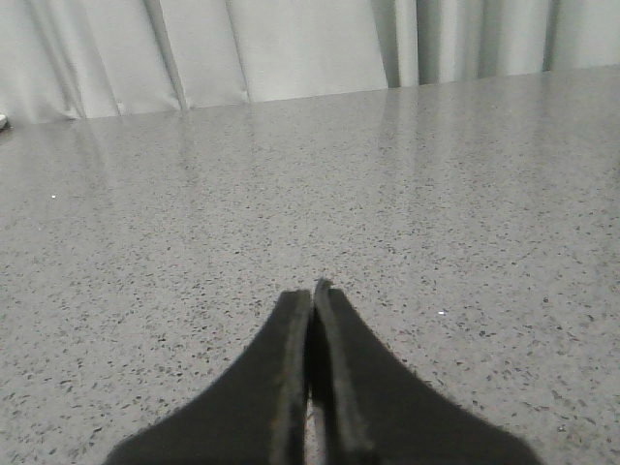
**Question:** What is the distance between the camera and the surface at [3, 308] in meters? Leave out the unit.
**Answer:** 0.269

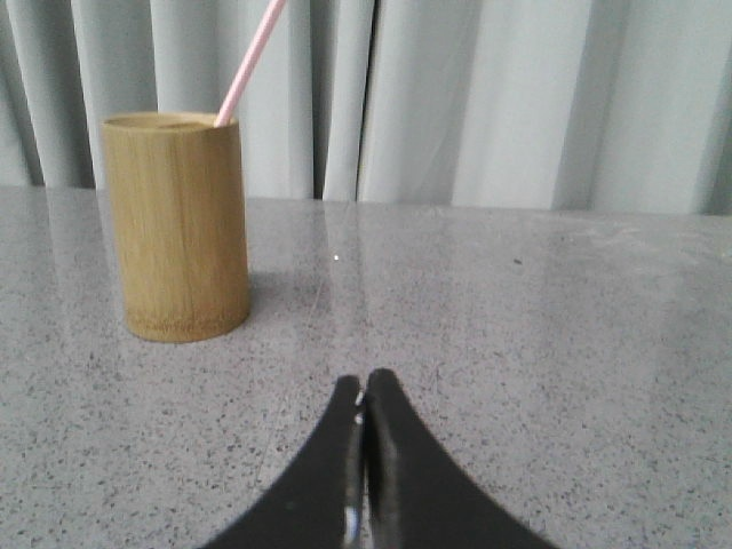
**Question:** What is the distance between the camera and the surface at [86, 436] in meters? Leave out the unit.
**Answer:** 0.265

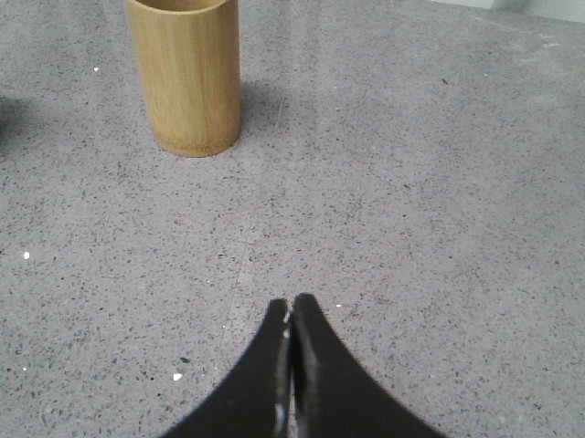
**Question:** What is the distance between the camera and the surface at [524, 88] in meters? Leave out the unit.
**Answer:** 0.496

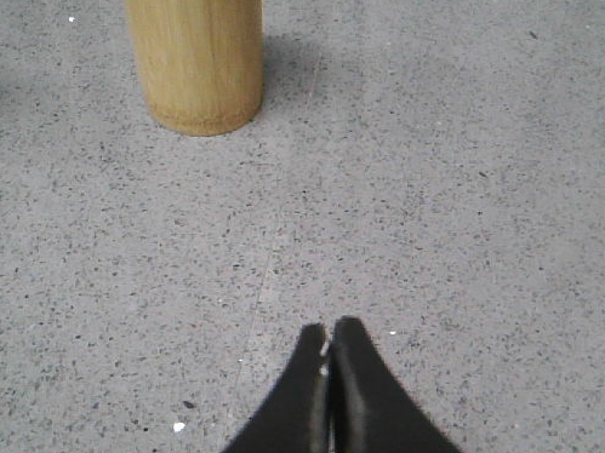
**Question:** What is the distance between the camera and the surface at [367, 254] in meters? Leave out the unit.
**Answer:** 0.338

